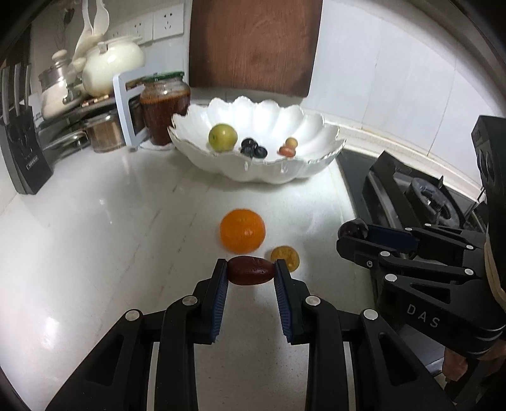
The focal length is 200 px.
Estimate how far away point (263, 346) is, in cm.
13.3
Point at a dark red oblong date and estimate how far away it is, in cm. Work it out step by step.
Location: (245, 270)
Edge pixels: (250, 256), (250, 285)
Size in pixels = 285 − 256 = 29 px
Actual size ≈ 1.8 cm
Depth = focal length × actual size / size in pixels = 200 × 1.8 / 29 = 12.4 cm
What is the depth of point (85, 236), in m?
0.189
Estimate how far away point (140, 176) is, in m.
0.279
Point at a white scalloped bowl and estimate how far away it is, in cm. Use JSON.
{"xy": [266, 121], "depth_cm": 39.3}
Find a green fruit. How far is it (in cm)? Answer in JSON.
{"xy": [222, 134], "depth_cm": 28.9}
